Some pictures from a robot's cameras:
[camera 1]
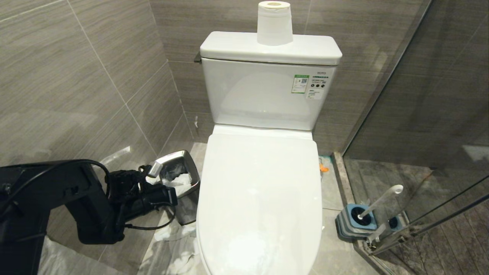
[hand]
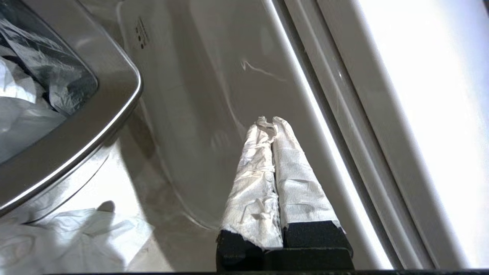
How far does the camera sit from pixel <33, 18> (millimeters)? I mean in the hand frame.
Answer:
about 194 millimeters
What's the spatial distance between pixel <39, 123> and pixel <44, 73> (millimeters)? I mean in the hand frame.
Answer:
about 55 millimeters
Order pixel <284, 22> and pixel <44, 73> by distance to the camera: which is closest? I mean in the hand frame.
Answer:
pixel <284, 22>
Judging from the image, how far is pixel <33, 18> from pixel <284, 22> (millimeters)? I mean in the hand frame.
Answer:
about 202 millimeters
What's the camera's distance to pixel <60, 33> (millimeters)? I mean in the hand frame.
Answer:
about 201 millimeters
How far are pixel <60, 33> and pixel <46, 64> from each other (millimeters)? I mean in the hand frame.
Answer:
about 35 millimeters
